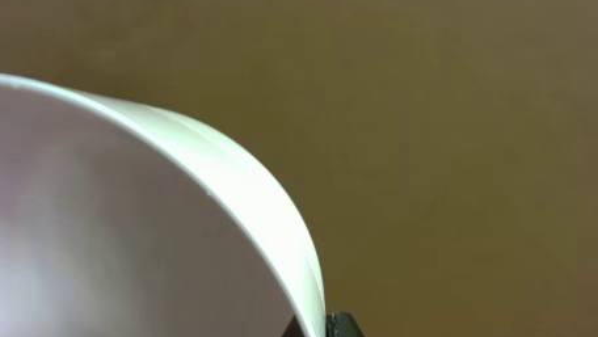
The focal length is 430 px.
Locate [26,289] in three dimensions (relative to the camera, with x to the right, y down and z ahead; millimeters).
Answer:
(-86, 38, 137)

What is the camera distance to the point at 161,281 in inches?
5.86

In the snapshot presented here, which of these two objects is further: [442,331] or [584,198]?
[442,331]

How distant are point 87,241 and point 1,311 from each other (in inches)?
1.22

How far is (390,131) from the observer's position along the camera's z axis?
29.1 centimetres

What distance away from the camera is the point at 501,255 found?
353 mm

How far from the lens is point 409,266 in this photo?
1.248ft

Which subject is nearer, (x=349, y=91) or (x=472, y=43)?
(x=472, y=43)

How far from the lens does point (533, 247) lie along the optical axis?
34.2cm

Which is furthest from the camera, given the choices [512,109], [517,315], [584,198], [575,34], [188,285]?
[517,315]

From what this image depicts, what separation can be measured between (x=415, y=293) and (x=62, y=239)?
33.7 cm

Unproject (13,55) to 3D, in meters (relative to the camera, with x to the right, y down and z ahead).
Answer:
(-0.197, -0.078, 0.305)

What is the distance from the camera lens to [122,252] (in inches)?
5.73

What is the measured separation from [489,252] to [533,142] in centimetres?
11.7

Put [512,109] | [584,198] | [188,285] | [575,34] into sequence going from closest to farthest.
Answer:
1. [188,285]
2. [575,34]
3. [512,109]
4. [584,198]

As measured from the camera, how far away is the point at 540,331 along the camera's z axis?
0.409m

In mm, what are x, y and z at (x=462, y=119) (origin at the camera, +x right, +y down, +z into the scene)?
(108, -32, 275)

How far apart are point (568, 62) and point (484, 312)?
10.32 inches

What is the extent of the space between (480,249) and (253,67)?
0.240m

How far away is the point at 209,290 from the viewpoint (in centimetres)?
14.6

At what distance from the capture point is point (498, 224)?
0.331 meters

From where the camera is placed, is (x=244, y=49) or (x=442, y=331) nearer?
(x=244, y=49)

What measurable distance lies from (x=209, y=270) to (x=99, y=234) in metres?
0.038
